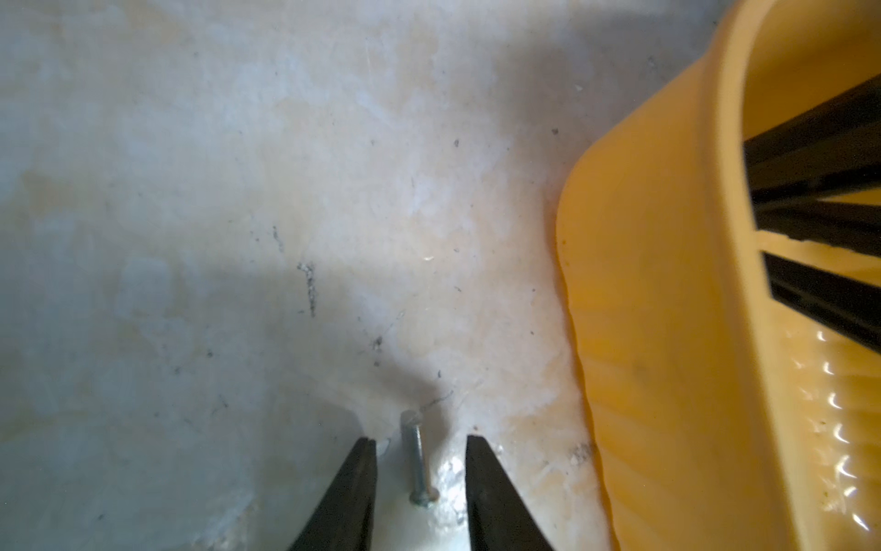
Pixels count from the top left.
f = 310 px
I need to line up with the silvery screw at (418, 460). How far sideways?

Left: 0.4 centimetres

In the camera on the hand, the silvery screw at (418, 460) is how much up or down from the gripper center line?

Down: 0.8 centimetres

